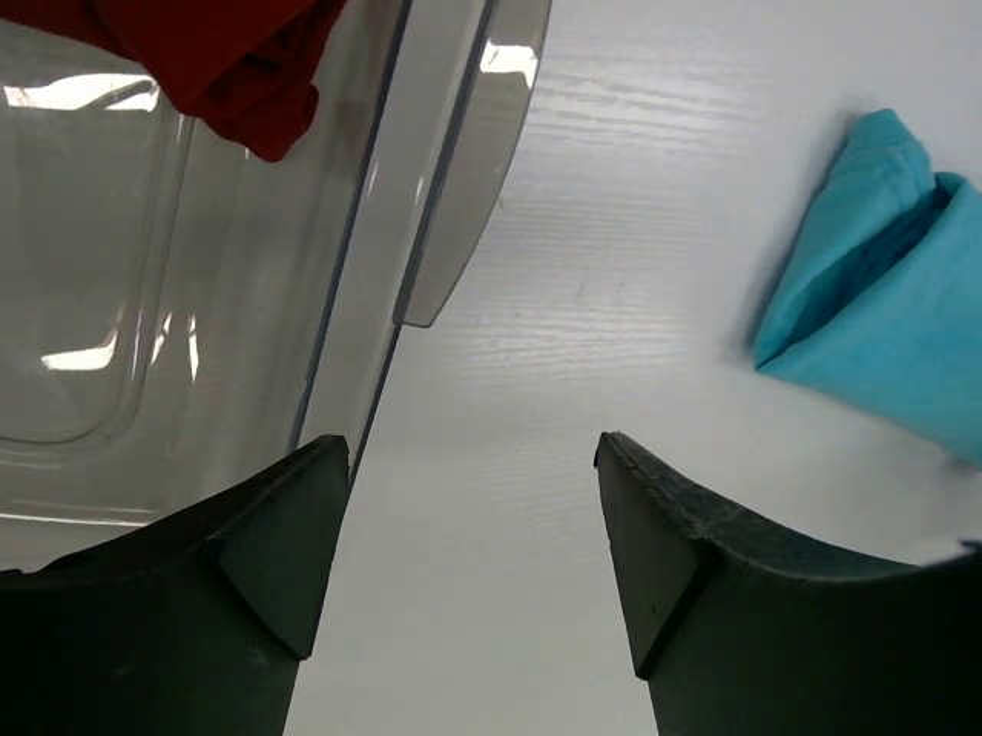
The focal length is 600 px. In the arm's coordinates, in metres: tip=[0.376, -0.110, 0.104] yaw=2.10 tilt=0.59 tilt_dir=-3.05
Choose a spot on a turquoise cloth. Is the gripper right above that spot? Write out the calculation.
Turquoise cloth: pixel (870, 325)
Spot straight below the gripper: (415, 339)
Error right in the image ≈ 0.181 m
Error up in the image ≈ -0.001 m
Image right, in the arm's axes = (cos(yaw), sin(yaw)) = (cos(2.10), sin(2.10)) = (-0.505, 0.863)
Image up, in the arm's axes = (-sin(yaw), cos(yaw)) = (-0.863, -0.505)
Move = error right * image right + error up * image up = 0.181 * (-0.505, 0.863) + (-0.001) * (-0.863, -0.505) = (-0.091, 0.157) m
New position = tip + move = (0.376, -0.110) + (-0.091, 0.157) = (0.285, 0.047) m
Distance to move = sqrt((-0.091)^2 + 0.157^2) = 0.181 m
Lined up (within 0.02 m)? 0.181 >= 0.02, so no
